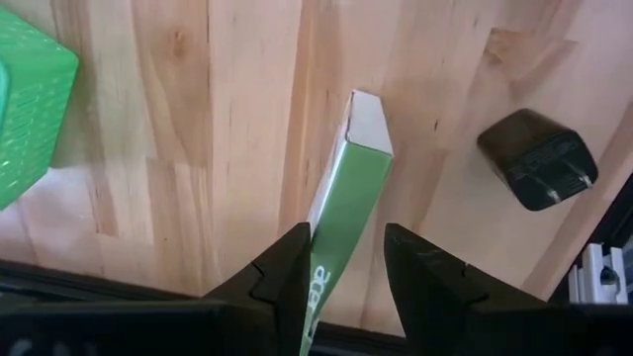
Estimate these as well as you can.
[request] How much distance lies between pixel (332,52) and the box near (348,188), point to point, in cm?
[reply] 9.1 centimetres
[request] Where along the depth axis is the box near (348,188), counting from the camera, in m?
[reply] 0.096 metres
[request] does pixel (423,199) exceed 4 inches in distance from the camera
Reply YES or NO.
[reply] YES
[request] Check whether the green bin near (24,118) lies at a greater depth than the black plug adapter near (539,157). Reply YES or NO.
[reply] YES
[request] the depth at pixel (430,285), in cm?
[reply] 7.1 centimetres
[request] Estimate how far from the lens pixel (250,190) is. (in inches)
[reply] 7.9 inches
